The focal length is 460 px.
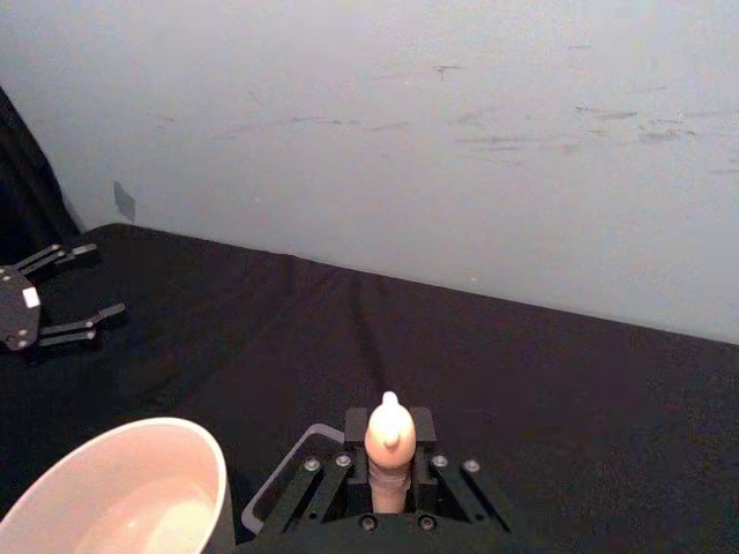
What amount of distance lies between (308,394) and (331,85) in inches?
11.22

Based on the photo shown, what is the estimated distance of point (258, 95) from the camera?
0.486 metres

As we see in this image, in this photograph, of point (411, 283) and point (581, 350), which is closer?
point (581, 350)

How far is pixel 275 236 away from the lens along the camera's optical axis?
1.981 ft

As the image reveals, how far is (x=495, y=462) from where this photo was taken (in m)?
0.309

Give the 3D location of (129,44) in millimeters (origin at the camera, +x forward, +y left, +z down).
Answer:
(546, 287, -283)

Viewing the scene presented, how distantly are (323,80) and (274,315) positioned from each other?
9.64 inches

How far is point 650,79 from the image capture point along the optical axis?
297 mm

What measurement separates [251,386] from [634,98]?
375 millimetres

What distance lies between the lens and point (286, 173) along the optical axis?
1.732 feet

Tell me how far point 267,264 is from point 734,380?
482mm

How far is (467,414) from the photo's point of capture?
1.132 feet

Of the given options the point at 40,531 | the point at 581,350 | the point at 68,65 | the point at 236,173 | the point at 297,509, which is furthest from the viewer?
the point at 68,65

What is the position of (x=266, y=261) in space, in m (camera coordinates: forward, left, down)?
(0.597, 0.131, -0.021)

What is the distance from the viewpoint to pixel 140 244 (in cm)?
71.8

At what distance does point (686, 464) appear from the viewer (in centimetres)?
28.4

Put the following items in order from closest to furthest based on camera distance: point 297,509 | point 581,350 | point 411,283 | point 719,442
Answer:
point 297,509 → point 719,442 → point 581,350 → point 411,283

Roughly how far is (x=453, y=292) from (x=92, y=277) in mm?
515

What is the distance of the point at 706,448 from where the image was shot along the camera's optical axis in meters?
0.290

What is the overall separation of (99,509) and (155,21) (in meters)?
0.490

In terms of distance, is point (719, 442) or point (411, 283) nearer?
point (719, 442)

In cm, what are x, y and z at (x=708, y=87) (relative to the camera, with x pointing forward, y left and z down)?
(28.4, -21.6, -12.0)

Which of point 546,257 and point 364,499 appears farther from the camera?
point 546,257
